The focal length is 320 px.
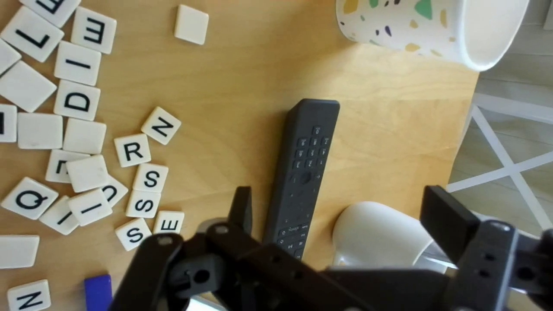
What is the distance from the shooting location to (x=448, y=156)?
471 mm

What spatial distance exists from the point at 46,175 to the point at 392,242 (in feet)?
0.905

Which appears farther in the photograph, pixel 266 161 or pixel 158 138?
pixel 266 161

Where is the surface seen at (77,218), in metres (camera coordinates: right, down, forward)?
(-0.122, 0.037, 0.192)

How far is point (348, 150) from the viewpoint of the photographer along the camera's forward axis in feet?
1.088

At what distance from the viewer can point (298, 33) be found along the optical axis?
0.248m

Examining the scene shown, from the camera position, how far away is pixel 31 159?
175mm

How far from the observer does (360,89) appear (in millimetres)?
311

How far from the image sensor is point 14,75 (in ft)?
0.522

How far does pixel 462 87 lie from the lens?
43.0cm

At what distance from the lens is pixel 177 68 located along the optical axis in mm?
204

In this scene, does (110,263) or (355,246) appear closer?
(110,263)

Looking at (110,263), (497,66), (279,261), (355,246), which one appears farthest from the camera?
(497,66)

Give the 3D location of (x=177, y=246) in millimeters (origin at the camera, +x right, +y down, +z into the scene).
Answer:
(-33, 29, 104)

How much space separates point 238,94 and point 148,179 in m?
0.087

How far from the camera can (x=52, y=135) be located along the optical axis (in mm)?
176

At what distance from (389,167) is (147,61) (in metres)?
0.297

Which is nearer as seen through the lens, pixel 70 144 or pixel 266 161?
pixel 70 144

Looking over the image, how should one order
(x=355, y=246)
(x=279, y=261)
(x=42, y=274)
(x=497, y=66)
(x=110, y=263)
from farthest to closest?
(x=497, y=66), (x=355, y=246), (x=110, y=263), (x=42, y=274), (x=279, y=261)

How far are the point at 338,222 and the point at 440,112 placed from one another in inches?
8.06

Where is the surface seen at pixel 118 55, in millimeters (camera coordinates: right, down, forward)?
(-93, -59, 183)

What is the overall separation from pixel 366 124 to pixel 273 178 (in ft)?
0.403

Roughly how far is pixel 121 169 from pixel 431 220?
183 mm
